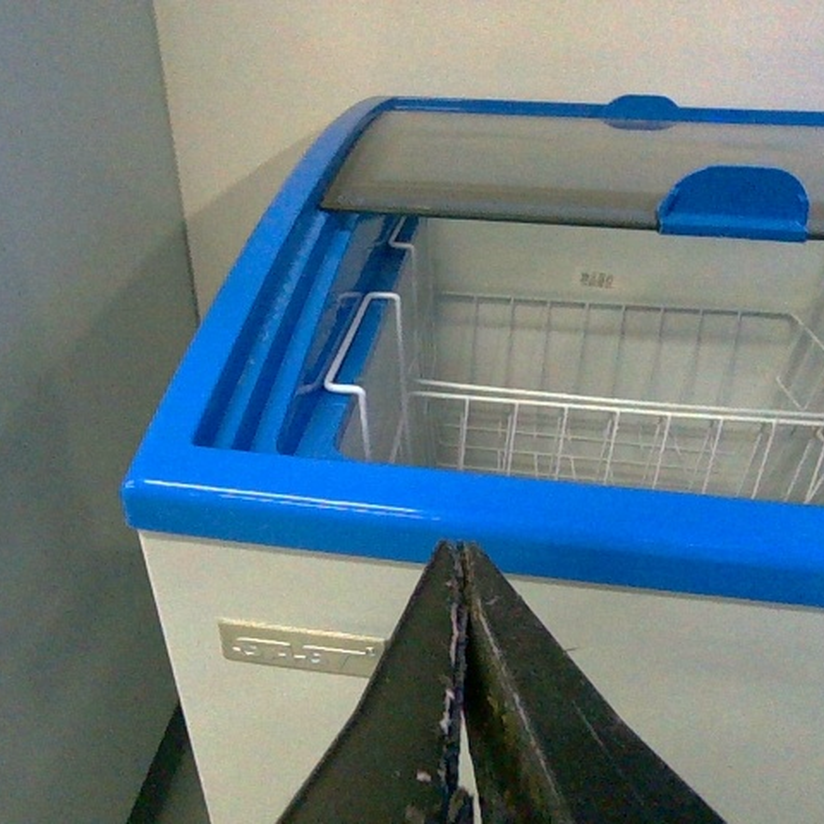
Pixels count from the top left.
Question: I'd like to know the width of the blue handle. (Unit: mm)
Answer: 38

Question: real length of the blue handle? (Unit: mm)
Answer: 76

